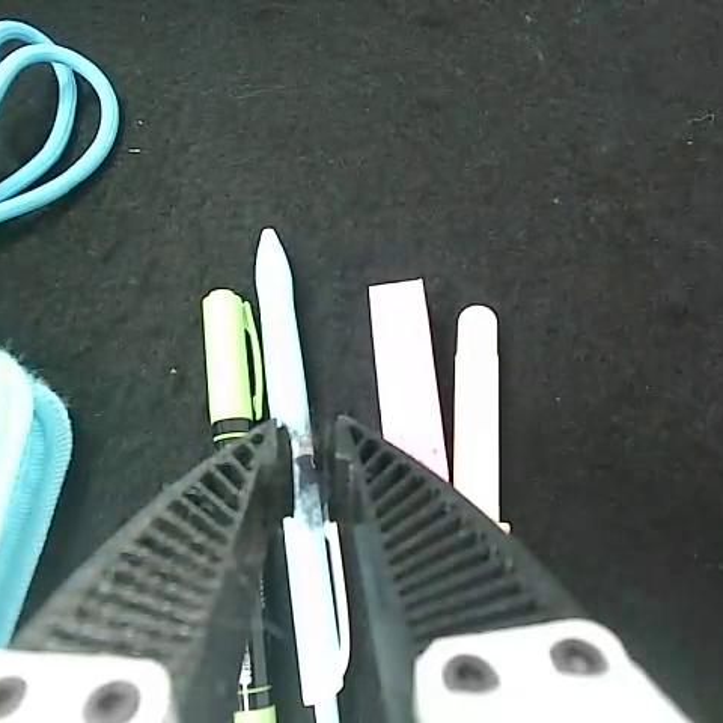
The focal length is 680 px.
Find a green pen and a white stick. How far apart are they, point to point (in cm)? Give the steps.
Green pen: pixel (231, 363), depth ≈ 19.9 cm
White stick: pixel (476, 399), depth ≈ 19.5 cm
Offset in the image plane ≈ 7.1 cm
Depth offset = 19.9 - 19.5 = 0.4 cm
Straight-line distance = √(offset in the image plane² + depth offset²) = √(7.1² + 0.4²) = 7.1 cm
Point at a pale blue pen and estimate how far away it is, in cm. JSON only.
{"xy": [283, 323], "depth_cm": 20.0}
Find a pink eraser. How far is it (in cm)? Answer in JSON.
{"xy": [405, 369], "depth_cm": 19.6}
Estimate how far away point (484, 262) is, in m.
0.212
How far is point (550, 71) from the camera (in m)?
0.231
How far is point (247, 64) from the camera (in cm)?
24.6
